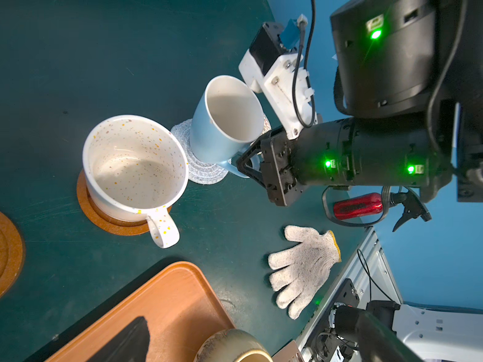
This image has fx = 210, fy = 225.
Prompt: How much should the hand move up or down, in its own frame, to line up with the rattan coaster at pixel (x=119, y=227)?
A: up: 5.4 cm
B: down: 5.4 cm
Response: B

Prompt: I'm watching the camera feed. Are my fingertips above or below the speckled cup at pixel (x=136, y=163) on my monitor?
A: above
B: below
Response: B

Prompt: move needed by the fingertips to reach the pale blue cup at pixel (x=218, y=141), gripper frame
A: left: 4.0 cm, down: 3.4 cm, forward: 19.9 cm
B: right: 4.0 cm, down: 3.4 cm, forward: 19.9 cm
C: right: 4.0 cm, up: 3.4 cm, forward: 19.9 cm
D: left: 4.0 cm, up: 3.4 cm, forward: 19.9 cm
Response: D

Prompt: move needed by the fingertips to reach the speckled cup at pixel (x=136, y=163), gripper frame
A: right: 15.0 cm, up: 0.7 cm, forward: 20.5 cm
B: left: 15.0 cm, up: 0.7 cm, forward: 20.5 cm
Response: B

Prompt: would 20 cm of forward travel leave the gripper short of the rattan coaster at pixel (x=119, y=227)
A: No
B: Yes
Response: A

